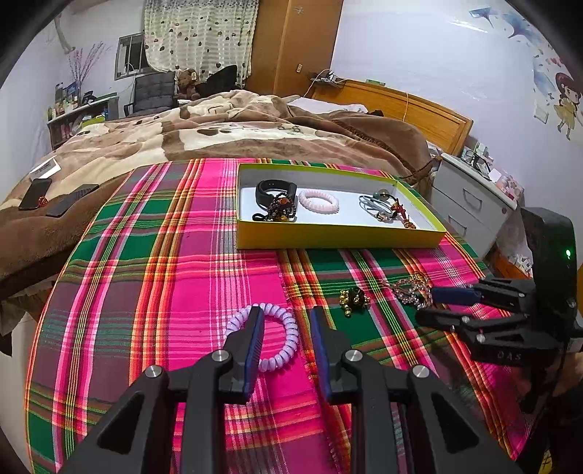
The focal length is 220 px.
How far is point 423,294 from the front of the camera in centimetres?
20.9

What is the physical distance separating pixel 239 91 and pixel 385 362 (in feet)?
5.19

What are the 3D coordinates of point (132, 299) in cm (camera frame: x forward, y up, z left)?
(15.3, -3.8, 13.3)

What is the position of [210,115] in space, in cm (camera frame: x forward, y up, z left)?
(91.3, 69.8, 39.5)

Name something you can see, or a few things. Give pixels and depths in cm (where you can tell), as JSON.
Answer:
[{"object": "shallow yellow cardboard tray", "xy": [339, 239], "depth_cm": 23.2}, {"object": "pink-and-green plaid cloth", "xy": [153, 277], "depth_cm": 17.4}, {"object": "lilac spiral plastic bracelet", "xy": [286, 349]}]

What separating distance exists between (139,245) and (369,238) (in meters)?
0.25

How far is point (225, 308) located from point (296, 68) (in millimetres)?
2193

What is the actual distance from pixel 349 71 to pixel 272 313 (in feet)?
7.09

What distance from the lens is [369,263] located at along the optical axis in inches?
9.15

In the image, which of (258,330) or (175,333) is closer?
(258,330)

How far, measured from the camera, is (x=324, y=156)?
2.168 ft

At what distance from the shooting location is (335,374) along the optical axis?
7.1 centimetres

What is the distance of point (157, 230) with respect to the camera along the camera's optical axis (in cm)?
22.0

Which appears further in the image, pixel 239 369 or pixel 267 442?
pixel 267 442

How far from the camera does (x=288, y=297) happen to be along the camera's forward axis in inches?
7.30

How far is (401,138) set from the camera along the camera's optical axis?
31.61 inches

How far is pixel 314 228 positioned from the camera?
215 mm

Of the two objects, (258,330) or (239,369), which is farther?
(258,330)
